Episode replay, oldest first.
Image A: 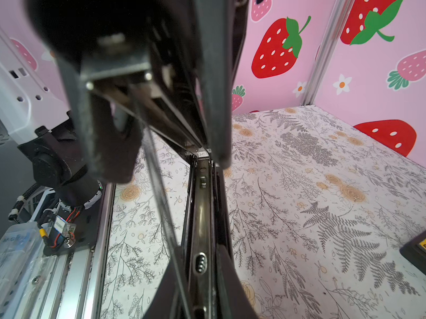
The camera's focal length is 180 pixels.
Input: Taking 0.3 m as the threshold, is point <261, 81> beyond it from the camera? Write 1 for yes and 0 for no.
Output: 1
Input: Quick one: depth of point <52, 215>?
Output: Estimated at 0.283 m.
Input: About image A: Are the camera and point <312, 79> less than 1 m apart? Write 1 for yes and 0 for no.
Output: 1
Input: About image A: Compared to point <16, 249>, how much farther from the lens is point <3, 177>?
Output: Point <3, 177> is farther by 0.117 m.
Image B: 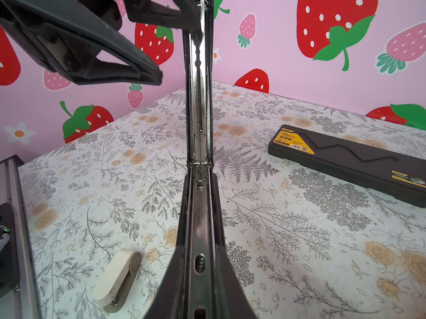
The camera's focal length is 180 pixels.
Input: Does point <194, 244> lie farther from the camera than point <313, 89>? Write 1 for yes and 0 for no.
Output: 0
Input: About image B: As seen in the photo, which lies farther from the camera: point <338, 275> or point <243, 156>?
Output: Point <243, 156> sits farther back.
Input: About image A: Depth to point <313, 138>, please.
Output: Estimated at 0.541 m.
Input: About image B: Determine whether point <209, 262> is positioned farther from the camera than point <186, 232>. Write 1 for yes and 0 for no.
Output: 0
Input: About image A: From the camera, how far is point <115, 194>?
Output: About 0.347 m.
